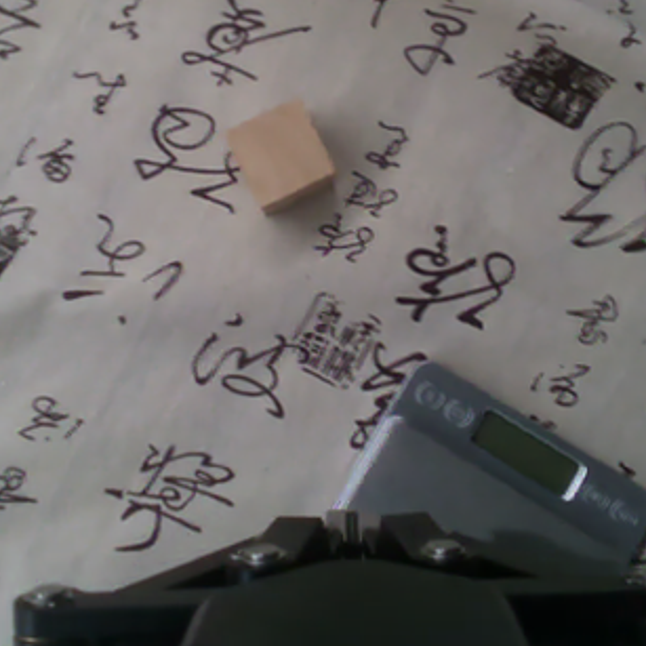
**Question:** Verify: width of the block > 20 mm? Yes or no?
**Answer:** yes

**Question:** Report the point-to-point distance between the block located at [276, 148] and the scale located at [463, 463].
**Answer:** approx. 135 mm

